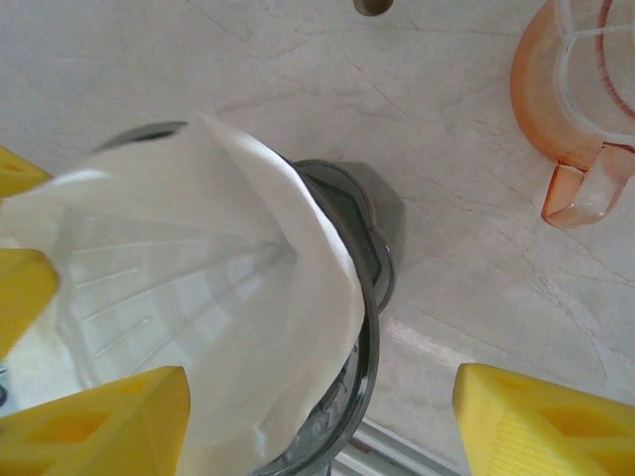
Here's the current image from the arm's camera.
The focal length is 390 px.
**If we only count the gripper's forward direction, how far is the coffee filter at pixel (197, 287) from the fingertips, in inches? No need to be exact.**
About 2 inches.

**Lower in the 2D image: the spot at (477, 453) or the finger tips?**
In the 2D image, the spot at (477, 453) appears lower than the finger tips.

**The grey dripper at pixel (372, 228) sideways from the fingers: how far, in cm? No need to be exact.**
Roughly 2 centimeters to the right.

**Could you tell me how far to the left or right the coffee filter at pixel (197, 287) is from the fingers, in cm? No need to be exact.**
It's 5 centimeters to the left.

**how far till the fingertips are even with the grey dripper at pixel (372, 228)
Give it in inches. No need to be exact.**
3 inches in the pointing direction.

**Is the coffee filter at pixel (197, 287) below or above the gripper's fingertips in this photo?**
The coffee filter at pixel (197, 287) appears above the gripper's fingertips in the photo.

